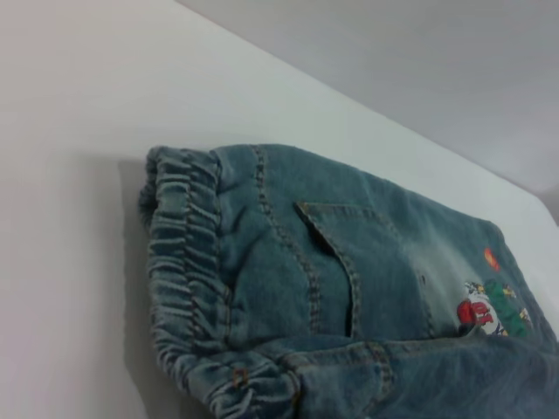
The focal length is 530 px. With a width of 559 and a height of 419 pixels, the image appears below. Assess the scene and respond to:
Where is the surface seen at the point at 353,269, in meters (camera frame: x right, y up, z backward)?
(0.049, -0.035, -0.328)

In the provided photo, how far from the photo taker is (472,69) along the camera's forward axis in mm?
520

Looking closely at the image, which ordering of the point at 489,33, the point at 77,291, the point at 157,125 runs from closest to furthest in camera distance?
the point at 77,291 < the point at 157,125 < the point at 489,33

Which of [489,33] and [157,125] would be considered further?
[489,33]

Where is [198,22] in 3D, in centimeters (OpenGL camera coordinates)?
(-5.7, 14.4, -40.7)

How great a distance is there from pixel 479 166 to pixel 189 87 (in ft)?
1.575

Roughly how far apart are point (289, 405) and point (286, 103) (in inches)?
10.73

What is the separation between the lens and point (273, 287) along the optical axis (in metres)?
0.272

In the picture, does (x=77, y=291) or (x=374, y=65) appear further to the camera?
(x=374, y=65)

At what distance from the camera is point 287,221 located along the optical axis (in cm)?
31.8

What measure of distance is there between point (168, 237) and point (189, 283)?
2.3cm

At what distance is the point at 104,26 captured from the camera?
1.086 ft

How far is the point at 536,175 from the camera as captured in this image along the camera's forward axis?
0.770 metres

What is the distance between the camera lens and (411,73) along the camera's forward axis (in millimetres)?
509

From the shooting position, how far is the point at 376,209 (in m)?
0.410

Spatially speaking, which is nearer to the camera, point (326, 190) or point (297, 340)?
point (297, 340)

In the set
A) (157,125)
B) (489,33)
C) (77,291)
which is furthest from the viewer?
(489,33)

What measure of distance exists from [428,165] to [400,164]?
0.065m

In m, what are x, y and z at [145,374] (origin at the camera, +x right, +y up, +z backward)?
(-0.056, -0.072, -0.235)

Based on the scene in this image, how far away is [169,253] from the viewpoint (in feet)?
0.796

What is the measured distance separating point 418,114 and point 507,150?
184 mm

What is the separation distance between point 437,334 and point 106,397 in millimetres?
254

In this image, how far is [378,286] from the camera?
1.129ft
